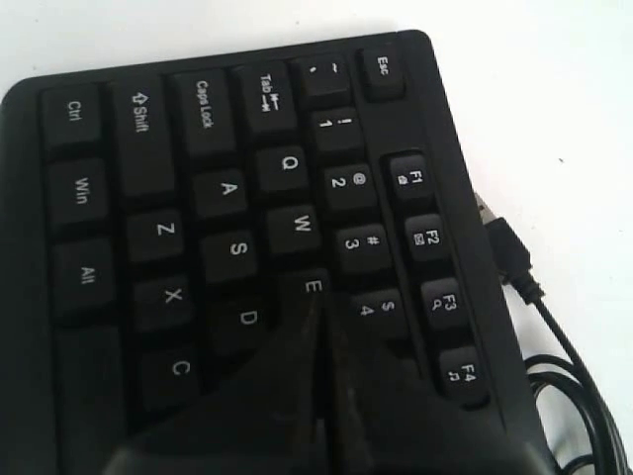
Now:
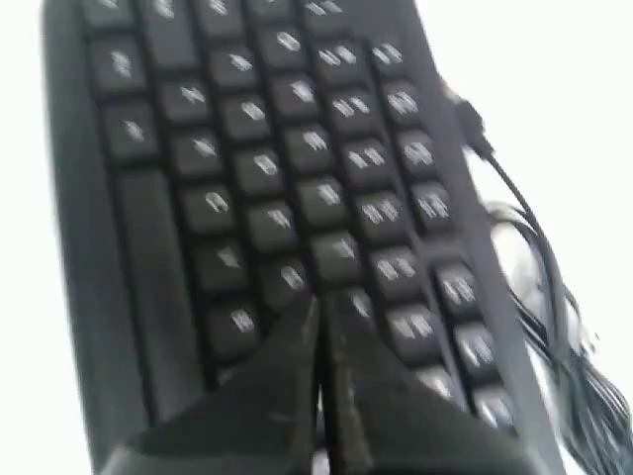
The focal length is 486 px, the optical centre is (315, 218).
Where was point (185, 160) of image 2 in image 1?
[149, 317]
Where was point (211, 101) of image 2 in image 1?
[185, 234]
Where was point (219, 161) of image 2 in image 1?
[192, 318]
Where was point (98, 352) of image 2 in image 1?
out of view
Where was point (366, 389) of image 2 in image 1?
on the gripper
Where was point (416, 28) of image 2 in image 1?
[445, 140]
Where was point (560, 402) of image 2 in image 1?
out of view
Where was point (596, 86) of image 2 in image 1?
out of view
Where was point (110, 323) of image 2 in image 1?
out of view
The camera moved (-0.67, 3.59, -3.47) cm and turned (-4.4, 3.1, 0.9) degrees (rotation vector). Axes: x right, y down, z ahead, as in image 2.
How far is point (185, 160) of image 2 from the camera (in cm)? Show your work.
Match in image 1: (149, 317)
Lens distortion: small
With the camera's turn undone = (149, 317) rotated by (4.4, -3.1, -0.9) degrees = (123, 283)
Disparity in y = 283 - 160 = 123 px
Pixels from centre = 283 - 218 = 65 px
Depth = (focal length × move down - pixels from centre × move ahead) / disparity = (486 × 3.59 - 65 × (-3.47)) / 123 = (1744.74 - (-225.55)) / 123 = 1970.29 / 123 = 16.0 cm
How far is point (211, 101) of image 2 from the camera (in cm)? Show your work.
Match in image 1: (185, 234)
Lens distortion: small
With the camera's turn undone = (185, 234) rotated by (4.4, -3.1, -0.9) degrees = (156, 199)
Disparity in y = 199 - 101 = 98 px
Pixels from centre = 199 - 218 = -19 px
Depth = (focal length × move down - pixels from centre × move ahead) / disparity = (486 × 3.59 - (-19) × (-3.47)) / 98 = (1744.74 - 65.93) / 98 = 1678.81 / 98 = 17.1 cm
